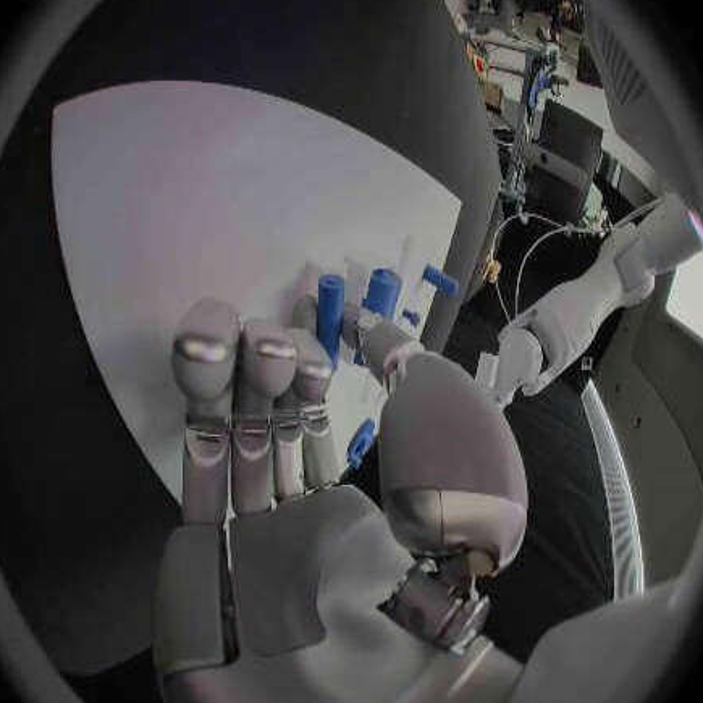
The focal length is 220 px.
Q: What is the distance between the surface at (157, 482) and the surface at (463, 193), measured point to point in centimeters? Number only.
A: 43.7
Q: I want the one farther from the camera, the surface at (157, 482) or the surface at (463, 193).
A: surface at (463, 193)
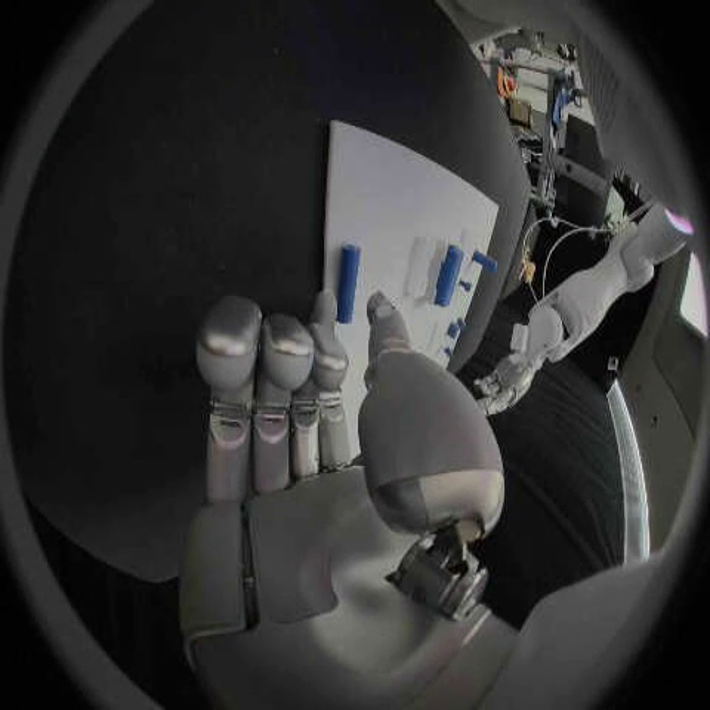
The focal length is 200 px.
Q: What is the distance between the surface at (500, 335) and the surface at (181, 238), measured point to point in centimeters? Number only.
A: 222.5
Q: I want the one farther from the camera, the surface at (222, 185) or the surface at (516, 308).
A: surface at (516, 308)
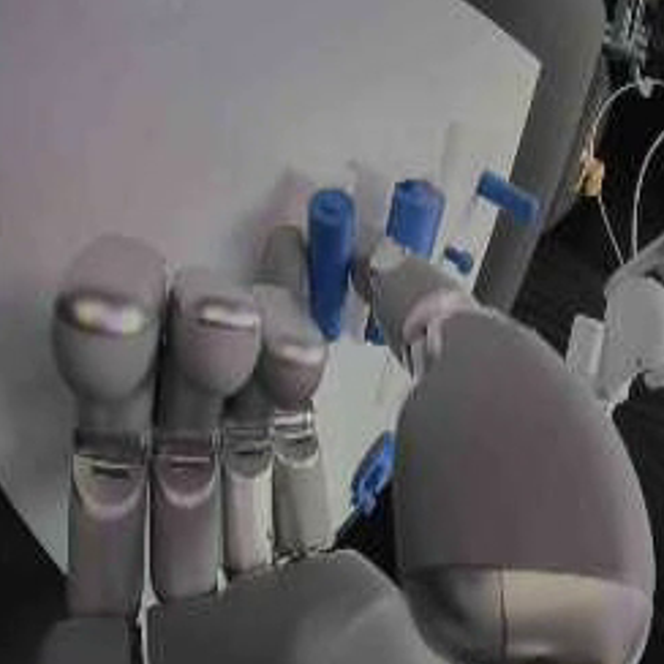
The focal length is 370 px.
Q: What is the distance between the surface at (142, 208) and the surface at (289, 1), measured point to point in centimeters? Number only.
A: 6.5
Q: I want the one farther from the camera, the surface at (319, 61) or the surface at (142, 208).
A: surface at (319, 61)
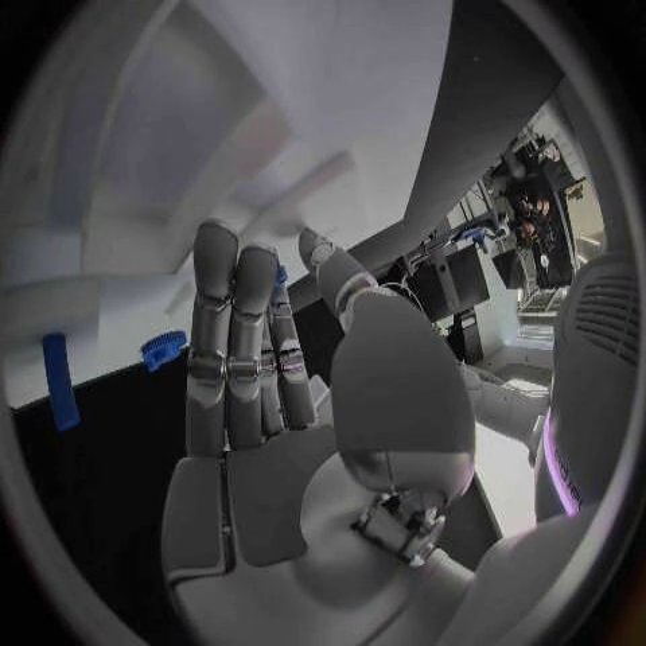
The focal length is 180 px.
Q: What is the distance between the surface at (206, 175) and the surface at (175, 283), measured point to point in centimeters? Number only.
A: 7.8
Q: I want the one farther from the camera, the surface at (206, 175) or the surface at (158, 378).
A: surface at (158, 378)
